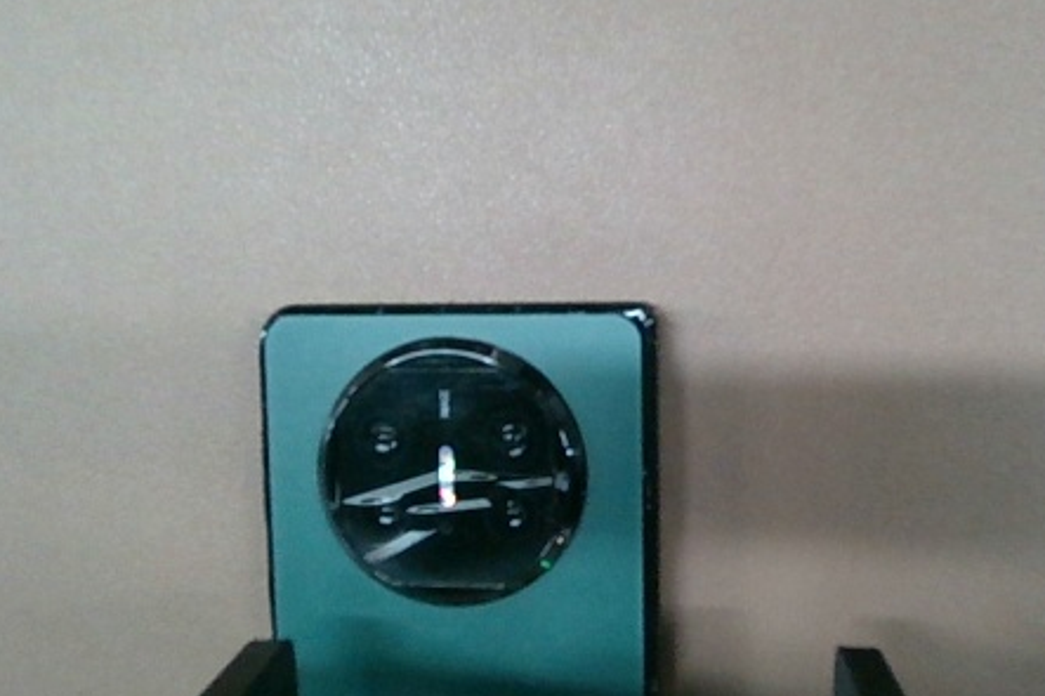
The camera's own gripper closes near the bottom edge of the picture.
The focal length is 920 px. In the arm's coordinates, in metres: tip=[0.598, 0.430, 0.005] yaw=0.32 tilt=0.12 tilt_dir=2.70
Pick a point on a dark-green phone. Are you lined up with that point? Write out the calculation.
Dark-green phone: pixel (463, 593)
Spot straight below the gripper: (573, 668)
Error right in the image: about -0.019 m
Error up in the image: about 0.015 m
Image right, in the arm's axes = (cos(yaw), sin(yaw)) = (cos(0.32), sin(0.32)) = (0.949, 0.315)
Image up, in the arm's axes = (-sin(yaw), cos(yaw)) = (-0.315, 0.949)
Move = error right * image right + error up * image up = -0.019 * (0.949, 0.315) + 0.015 * (-0.315, 0.949) = (-0.023, 0.008) m
Goal = tip + move = (0.598, 0.430) + (-0.023, 0.008) = (0.575, 0.438) m
Length of the move = sqrt((-0.023)^2 + 0.008^2) = 0.024 m
Lined up (within 0.02 m)? 0.024 >= 0.02, so no
